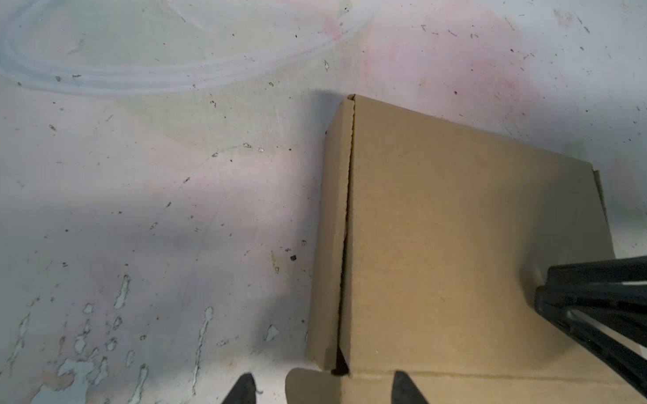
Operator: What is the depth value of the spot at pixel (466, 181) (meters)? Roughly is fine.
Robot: Close to 0.18 m.
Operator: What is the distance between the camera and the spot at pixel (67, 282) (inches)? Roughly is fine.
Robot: It's about 6 in away.
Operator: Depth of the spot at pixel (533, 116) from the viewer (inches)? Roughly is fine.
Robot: Somewhere near 11 in.
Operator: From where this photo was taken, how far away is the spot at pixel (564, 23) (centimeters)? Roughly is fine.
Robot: It's 35 cm away.
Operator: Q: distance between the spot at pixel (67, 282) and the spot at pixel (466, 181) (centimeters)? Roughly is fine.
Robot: It comes to 23 cm.
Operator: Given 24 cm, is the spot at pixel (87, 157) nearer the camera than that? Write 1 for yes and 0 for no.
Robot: 1
